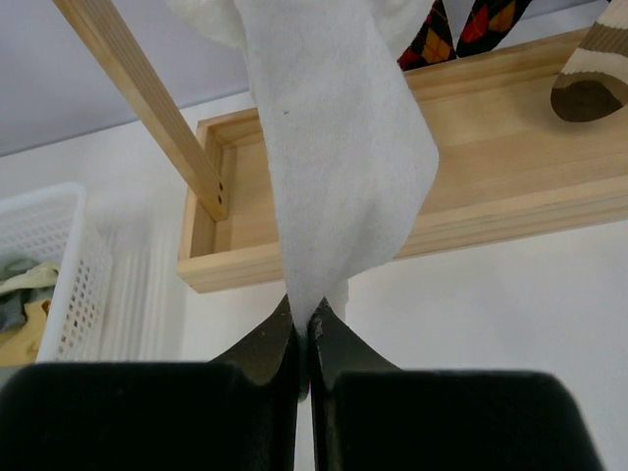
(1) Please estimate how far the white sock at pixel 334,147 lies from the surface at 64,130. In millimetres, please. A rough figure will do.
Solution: 753 mm
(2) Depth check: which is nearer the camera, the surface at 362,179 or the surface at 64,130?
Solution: the surface at 362,179
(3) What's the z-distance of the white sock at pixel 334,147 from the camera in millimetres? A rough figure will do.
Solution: 112 mm
